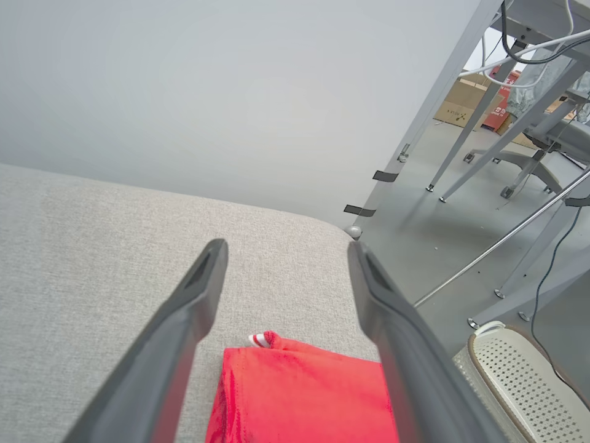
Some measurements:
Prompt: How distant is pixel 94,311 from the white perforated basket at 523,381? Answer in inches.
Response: Just about 34.4 inches.

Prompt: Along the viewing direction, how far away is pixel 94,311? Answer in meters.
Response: That's 0.248 meters.

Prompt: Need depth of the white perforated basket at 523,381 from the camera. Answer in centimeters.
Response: About 69.7 centimeters from the camera.

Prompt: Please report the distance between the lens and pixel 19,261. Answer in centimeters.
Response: It's about 25.7 centimeters away.

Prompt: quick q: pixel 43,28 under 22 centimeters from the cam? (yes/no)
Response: no

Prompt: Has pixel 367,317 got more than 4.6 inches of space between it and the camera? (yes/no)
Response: no

